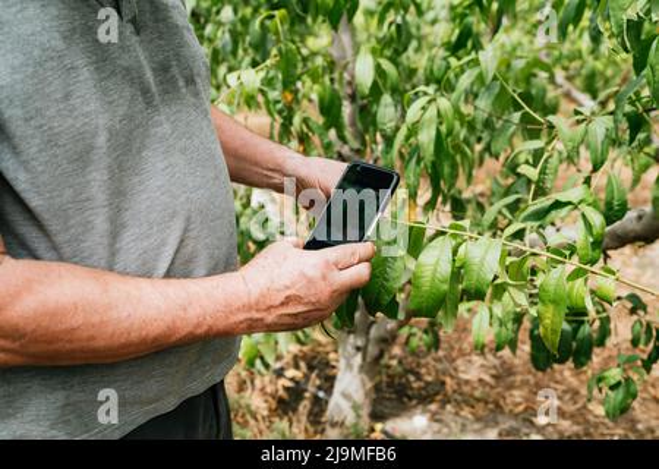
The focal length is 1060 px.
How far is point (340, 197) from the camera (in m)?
1.25
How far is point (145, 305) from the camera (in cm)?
111.6
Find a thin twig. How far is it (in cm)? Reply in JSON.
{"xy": [520, 100], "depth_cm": 166.1}
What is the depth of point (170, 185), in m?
1.20
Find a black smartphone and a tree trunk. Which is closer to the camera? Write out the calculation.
Black smartphone: at (353, 205), depth ≈ 123.1 cm
Tree trunk: at (358, 374), depth ≈ 234.2 cm
Comparison: 123.1 < 234.2
Closer: black smartphone
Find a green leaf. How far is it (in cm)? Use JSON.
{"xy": [552, 307], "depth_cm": 117.0}
